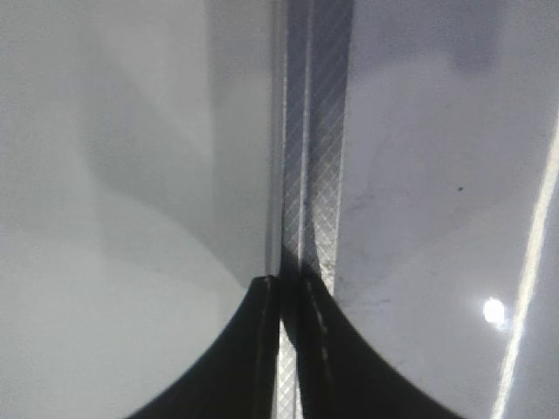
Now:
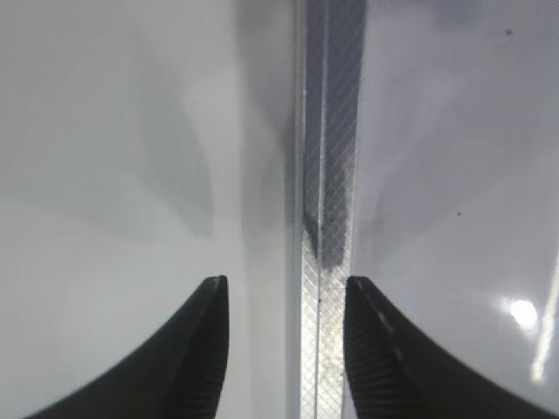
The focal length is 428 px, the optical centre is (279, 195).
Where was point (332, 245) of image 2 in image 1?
[316, 222]
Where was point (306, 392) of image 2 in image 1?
[281, 393]
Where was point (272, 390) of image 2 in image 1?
hidden
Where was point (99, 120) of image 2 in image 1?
[34, 59]
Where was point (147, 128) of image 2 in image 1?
[94, 72]
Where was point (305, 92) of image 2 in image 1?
[289, 37]
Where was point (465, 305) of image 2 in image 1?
[461, 295]
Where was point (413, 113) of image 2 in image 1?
[414, 67]
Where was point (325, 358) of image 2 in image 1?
hidden
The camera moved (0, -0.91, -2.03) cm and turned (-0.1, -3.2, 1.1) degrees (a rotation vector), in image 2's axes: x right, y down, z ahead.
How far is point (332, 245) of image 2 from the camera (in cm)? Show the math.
In image 1: (316, 222)
Lens distortion: small
With the camera's turn undone = (316, 222) rotated by (0.1, 3.2, -1.1) degrees = (341, 220)
Disparity in y = 220 - 245 = -25 px
Pixels from centre = 220 - 195 = 25 px
Depth = (focal length * move down - pixels from centre * move ahead) / disparity = (428 * (-0.91) - 25 * (-2.03)) / (-25) = (-389.48 - (-50.75)) / (-25) = -338.73 / (-25) = 13.5 cm
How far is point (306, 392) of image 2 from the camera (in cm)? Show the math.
In image 1: (281, 393)
Lens distortion: small
With the camera's turn undone = (281, 393) rotated by (0.1, 3.2, -1.1) degrees = (309, 392)
Disparity in x = 309 - 306 = 3 px, too small to triangulate
Estimated depth ≈ 16.7 cm
